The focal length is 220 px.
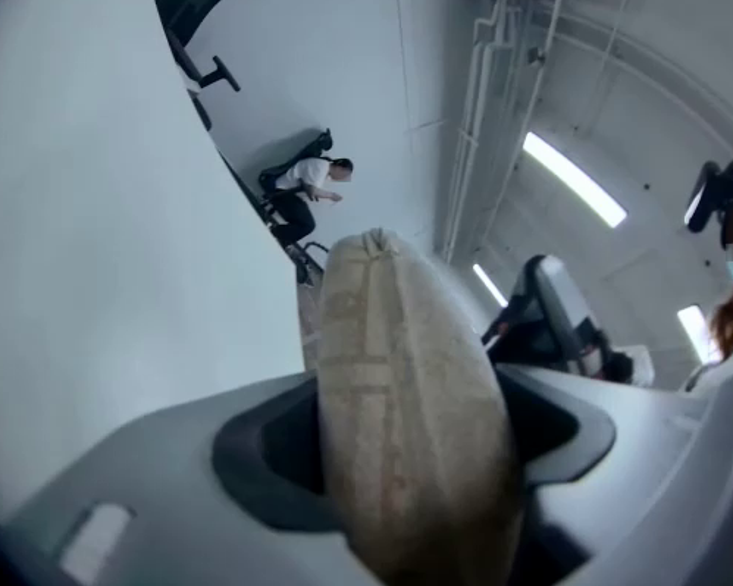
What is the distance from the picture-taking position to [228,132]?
1.561 meters

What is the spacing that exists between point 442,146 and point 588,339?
327.9cm

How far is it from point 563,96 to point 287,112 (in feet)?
9.314

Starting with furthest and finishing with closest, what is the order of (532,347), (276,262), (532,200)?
(532,200), (276,262), (532,347)

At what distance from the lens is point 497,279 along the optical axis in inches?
178.52

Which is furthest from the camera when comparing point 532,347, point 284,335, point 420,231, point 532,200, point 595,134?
point 420,231

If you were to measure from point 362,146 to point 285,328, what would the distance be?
2.499 m

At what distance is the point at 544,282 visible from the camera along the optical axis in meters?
0.132

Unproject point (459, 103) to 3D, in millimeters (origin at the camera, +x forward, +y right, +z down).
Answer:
(1967, 1064, -2353)

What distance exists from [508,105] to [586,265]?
2.445 metres

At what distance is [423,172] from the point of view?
9.300 feet

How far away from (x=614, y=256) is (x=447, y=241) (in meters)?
3.021

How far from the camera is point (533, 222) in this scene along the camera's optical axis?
2791 mm

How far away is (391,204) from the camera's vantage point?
10.444ft

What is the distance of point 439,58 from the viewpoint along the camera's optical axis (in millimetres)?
1423

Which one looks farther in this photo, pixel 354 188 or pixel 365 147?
pixel 354 188

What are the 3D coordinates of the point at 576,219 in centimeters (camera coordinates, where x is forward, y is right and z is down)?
(197.1, 271.4, -88.5)

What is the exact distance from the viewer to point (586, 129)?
115.7 centimetres

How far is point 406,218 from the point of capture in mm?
3607

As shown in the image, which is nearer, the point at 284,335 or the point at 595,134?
the point at 284,335

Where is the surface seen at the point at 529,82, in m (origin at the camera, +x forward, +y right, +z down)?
(1.339, 1.724, -2.325)

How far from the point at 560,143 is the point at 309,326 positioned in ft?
11.598

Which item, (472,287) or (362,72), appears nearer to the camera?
(362,72)
